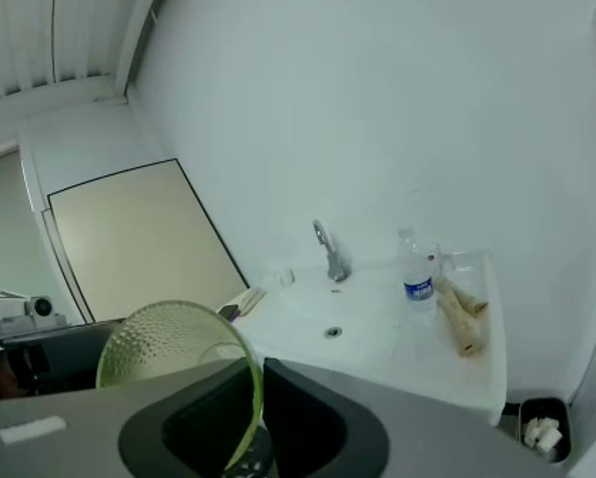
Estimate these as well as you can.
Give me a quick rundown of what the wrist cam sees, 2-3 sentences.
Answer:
The gripper's dark jaws are at the bottom of the view, at the rim of a translucent textured cup or bowl. Beyond it is a white sink with a metal faucet, with a plastic bottle and some tan items on its right side. The walls are plain and white, with a beige dark-edged panel on the left and a small bin with white stuff in it at the lower right.
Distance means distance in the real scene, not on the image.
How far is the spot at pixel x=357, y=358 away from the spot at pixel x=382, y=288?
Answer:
24.3 cm
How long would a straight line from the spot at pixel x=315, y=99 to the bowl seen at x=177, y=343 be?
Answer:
82.2 cm
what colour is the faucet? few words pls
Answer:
Silver, metallic
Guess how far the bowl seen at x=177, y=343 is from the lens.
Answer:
11.4 cm
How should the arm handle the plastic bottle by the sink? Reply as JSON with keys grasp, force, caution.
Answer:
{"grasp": "from the side, around the body", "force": "light, so the plastic doesn't crush", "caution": "keep it upright and avoid bumping the items next to it"}
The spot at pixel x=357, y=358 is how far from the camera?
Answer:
59.2 cm
